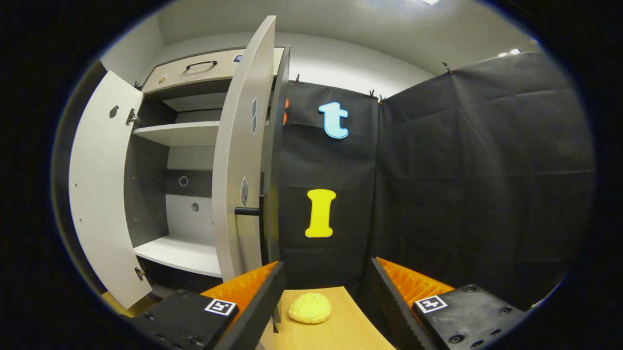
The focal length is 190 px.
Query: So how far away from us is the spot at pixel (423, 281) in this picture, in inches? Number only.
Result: 3
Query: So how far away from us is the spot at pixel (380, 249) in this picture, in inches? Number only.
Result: 40
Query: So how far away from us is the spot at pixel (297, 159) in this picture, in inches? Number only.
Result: 43
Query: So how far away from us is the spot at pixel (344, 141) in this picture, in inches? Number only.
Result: 46
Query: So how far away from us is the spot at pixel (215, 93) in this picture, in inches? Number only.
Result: 21
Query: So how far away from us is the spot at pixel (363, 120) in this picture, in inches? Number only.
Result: 48
